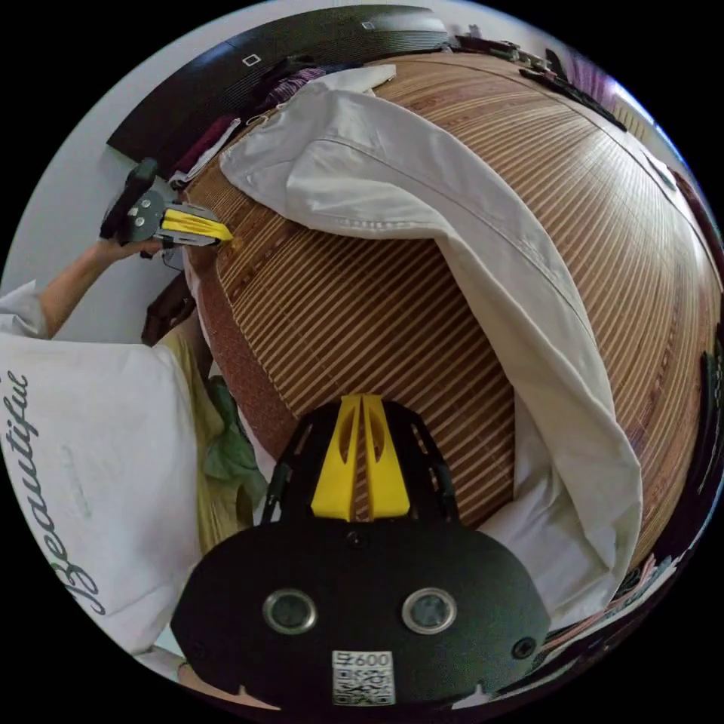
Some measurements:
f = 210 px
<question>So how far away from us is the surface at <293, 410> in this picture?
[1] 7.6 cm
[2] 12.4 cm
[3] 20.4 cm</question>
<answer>[3]</answer>
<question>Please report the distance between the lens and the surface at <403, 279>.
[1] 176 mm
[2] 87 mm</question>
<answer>[1]</answer>
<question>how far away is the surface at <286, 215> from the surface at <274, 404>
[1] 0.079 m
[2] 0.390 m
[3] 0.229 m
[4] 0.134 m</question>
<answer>[3]</answer>
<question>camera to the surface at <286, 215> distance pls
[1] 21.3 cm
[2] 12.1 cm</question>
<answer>[1]</answer>
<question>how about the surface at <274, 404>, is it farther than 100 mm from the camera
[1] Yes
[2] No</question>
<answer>[1]</answer>
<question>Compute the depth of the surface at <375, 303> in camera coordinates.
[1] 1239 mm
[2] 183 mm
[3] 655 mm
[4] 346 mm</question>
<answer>[2]</answer>
